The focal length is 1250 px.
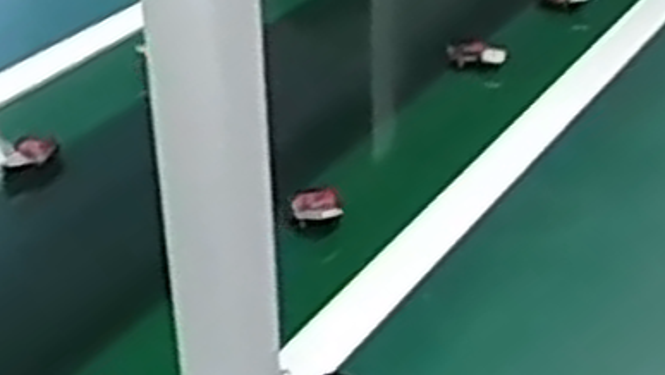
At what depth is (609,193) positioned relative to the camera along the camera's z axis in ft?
2.921

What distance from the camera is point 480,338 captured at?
81.4 cm

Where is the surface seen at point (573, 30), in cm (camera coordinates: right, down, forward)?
(22.9, -15.0, 118.6)

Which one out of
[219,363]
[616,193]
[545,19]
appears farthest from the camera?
[545,19]

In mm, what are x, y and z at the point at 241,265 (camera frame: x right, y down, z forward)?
(-46, 40, 645)

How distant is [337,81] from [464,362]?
0.951 m

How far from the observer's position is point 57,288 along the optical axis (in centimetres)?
99.0

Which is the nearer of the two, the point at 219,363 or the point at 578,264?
the point at 219,363

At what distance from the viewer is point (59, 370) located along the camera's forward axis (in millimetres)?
1001

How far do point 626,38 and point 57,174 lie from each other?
0.645m

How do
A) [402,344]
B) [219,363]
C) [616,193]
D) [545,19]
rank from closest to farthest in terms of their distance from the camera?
[219,363] < [402,344] < [616,193] < [545,19]

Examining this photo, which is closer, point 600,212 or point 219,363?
point 219,363

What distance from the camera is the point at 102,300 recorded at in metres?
0.995

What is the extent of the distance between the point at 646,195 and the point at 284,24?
2.970 ft

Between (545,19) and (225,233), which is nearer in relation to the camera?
(225,233)

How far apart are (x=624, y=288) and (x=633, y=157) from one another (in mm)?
134

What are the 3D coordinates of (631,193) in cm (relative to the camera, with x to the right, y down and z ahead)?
(21.7, 0.4, 90.0)

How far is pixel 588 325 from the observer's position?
2.651 ft

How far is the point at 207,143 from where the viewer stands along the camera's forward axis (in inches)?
24.03

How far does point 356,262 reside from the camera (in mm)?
901

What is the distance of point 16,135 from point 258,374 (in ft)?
1.262

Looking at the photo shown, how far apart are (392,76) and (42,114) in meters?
0.657

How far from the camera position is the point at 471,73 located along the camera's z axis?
1.089 meters
